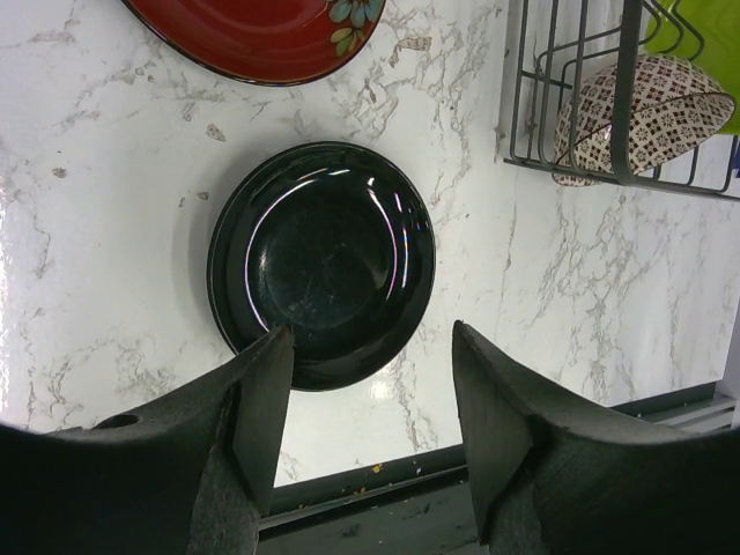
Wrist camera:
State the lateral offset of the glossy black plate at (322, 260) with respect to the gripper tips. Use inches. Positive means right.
-1.3
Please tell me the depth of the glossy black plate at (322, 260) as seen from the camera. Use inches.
11.1
